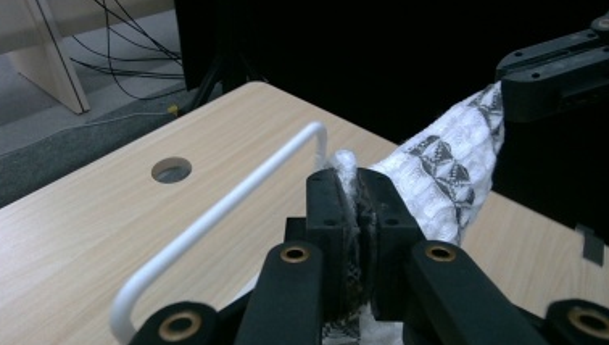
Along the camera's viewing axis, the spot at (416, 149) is 13.0 cm out.
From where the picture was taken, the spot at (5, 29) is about 122.4 cm away.
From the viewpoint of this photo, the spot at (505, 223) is 42.0 cm away.
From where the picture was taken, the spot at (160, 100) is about 164.4 cm away.
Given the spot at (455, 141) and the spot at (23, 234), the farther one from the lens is the spot at (23, 234).
